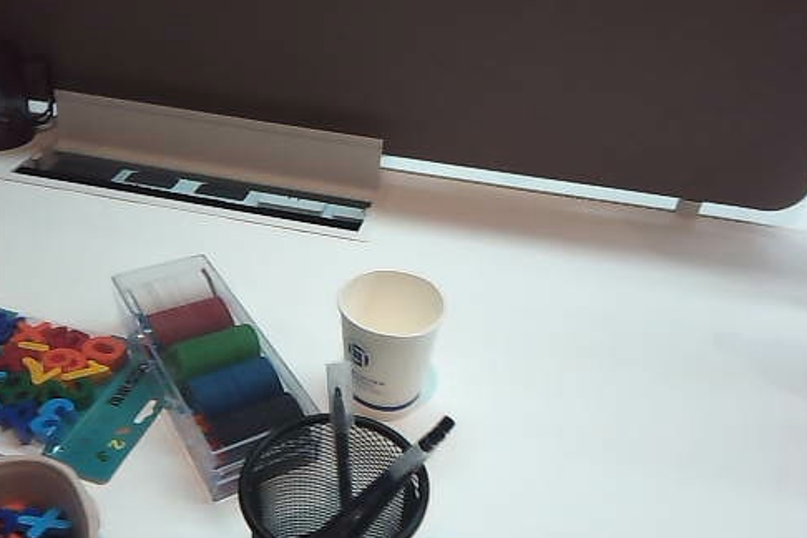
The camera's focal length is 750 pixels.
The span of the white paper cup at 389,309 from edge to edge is 6cm.
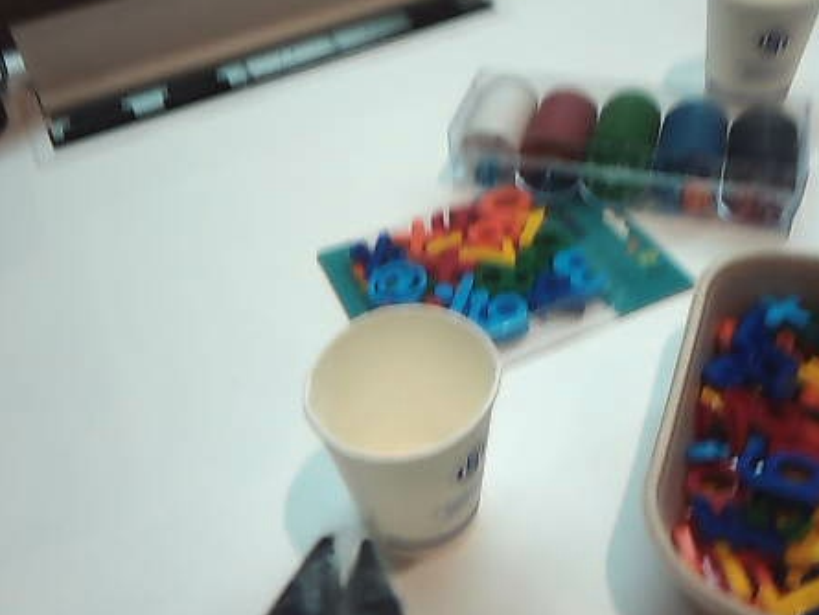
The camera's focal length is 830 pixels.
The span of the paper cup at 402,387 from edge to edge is 7cm.
